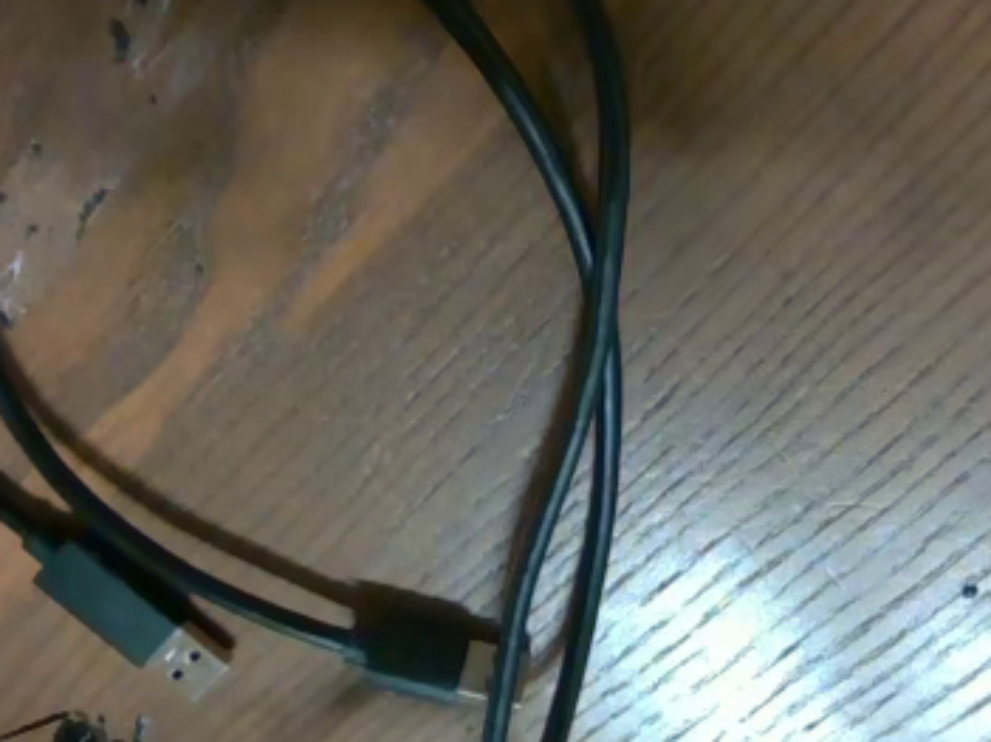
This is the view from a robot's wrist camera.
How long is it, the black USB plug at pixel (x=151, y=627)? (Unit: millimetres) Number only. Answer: 43
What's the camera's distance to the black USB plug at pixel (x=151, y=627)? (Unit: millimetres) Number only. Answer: 177
